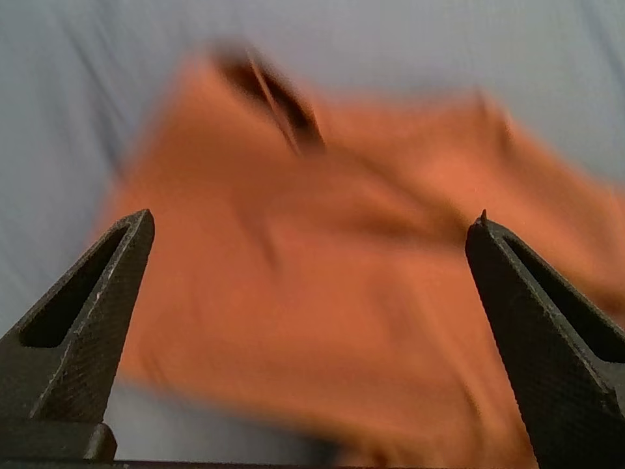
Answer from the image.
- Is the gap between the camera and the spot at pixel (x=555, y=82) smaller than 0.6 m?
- Yes
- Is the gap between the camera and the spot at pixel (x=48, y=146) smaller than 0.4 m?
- Yes
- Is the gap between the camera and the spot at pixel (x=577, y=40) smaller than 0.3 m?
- No
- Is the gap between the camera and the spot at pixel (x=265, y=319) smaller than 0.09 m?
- No
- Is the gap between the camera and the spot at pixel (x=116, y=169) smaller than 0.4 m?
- Yes
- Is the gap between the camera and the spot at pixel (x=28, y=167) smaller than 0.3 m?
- Yes
